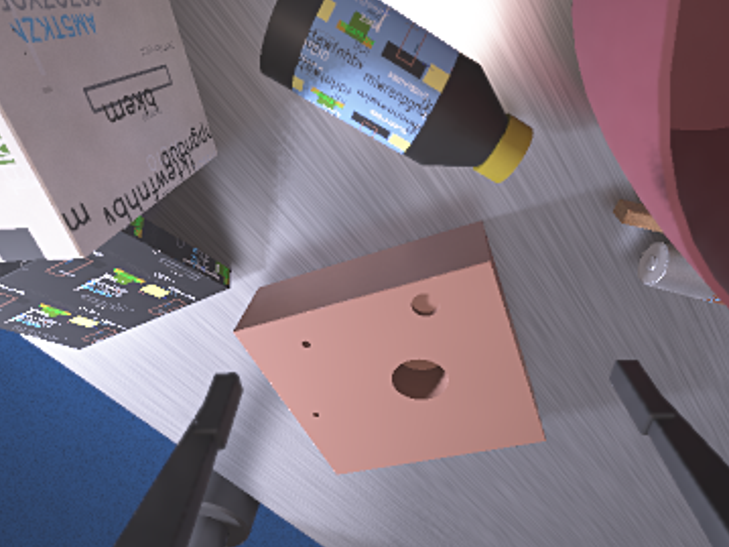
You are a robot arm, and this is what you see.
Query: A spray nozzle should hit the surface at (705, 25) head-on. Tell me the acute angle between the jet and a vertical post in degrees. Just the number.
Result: 0
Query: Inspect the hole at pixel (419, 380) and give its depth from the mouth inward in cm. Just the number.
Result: 2.6
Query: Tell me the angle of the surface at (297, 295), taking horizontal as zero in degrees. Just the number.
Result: 90
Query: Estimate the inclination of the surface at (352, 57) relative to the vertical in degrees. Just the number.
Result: 80
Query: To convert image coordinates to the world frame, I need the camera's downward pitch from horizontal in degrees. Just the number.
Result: 56
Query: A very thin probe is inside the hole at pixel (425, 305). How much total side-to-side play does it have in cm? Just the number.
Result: 1.6
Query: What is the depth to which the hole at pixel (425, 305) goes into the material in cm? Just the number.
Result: 0.4
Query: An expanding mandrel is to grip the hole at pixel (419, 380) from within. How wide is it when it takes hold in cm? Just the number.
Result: 3.5
